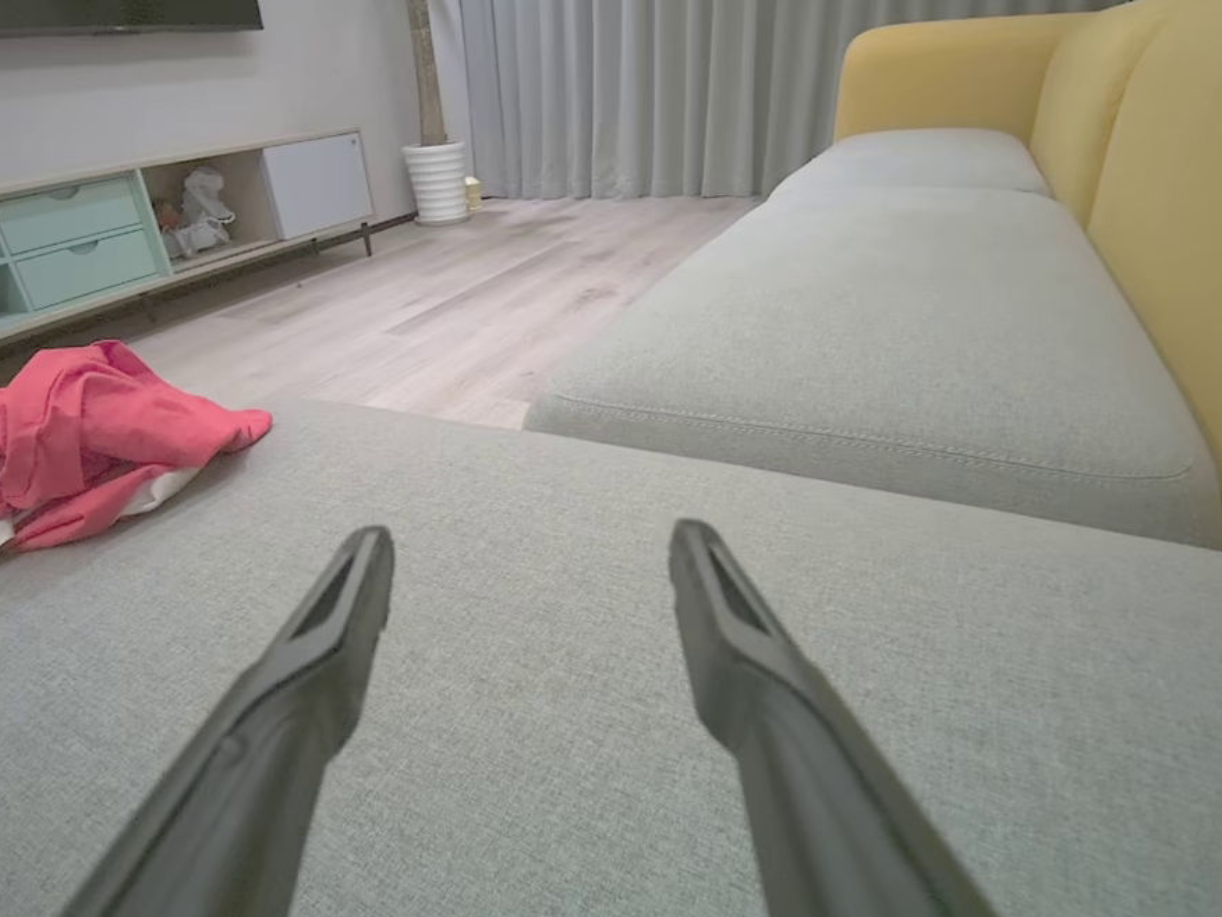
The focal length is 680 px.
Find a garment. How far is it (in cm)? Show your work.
Location: (48, 457)
Opposite edges: (1, 389), (66, 541)
Size in pixels = √((66 - 1)² + (541 - 389)²) = 165 px
Actual size ≈ 9.6 cm
Distance = focal length · actual size / size in pixels = 680 · 9.6 / 165 = 39.6 cm
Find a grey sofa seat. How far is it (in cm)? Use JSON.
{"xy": [1125, 694], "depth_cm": 24.9}
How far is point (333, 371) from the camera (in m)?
1.769
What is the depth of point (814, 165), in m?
1.812
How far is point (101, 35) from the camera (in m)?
2.223
